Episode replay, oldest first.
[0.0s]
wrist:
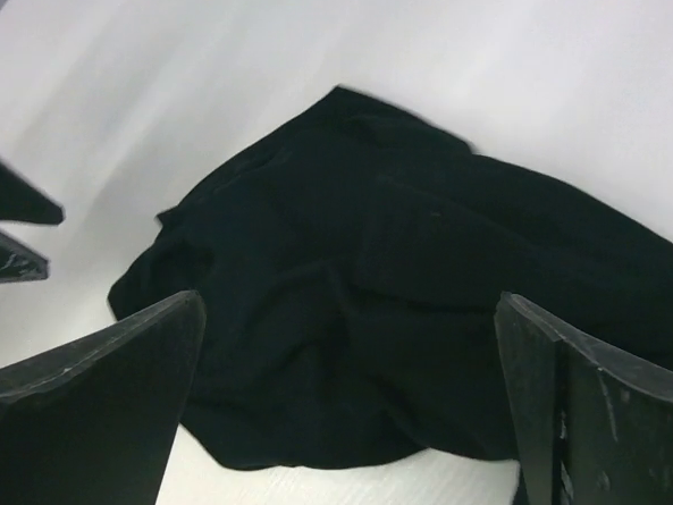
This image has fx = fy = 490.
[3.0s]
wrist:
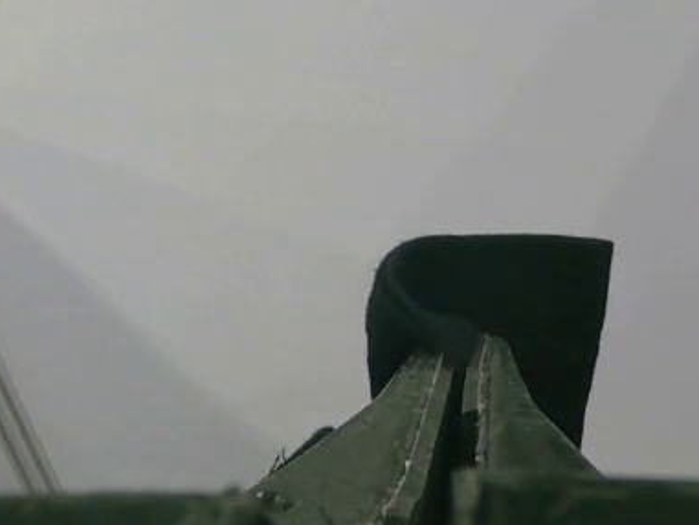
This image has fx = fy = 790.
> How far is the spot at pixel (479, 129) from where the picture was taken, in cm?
75.2
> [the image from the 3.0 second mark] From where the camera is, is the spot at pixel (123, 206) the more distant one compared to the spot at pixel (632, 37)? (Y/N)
Y
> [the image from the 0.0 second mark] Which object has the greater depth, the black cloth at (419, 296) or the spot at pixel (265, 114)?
spot at pixel (265, 114)
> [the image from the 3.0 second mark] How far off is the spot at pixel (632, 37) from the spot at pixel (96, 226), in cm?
63.8
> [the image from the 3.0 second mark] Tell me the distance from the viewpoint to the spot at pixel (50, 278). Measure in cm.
102.1
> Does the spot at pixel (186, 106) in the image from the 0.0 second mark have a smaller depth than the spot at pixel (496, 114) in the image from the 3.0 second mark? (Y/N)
Y
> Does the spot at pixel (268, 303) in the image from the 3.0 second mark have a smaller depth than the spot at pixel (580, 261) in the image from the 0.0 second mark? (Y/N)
N
